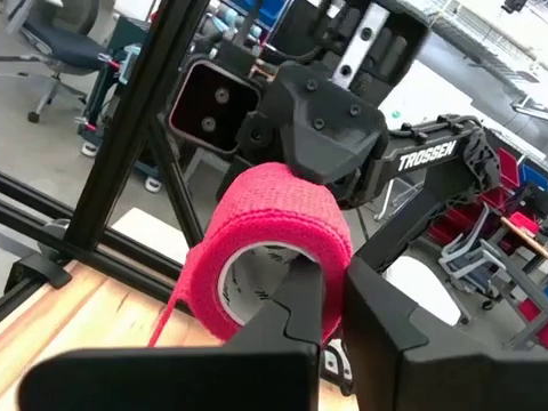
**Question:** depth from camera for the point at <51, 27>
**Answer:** roughly 2.451 m

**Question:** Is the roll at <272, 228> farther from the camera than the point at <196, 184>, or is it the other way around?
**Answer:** the point at <196, 184>

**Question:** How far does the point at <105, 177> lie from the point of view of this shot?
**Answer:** roughly 0.460 m

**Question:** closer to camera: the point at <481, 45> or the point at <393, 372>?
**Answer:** the point at <393, 372>

